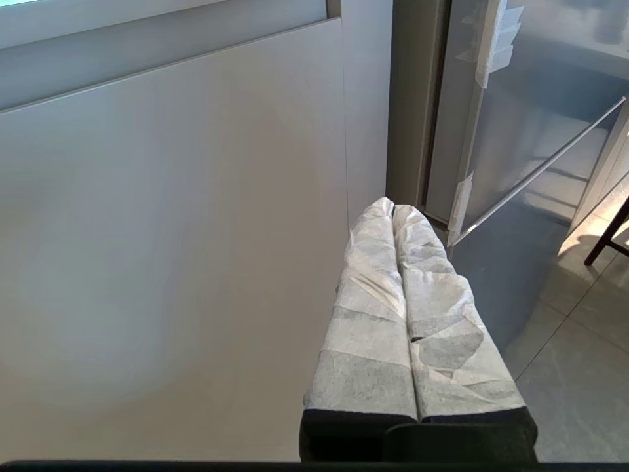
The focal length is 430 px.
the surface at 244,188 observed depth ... 15.0in
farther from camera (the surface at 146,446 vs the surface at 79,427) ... The surface at 146,446
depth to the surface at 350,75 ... 15.7in
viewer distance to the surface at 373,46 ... 15.6in
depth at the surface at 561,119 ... 23.7in
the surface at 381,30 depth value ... 15.5in
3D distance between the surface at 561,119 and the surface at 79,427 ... 27.0in
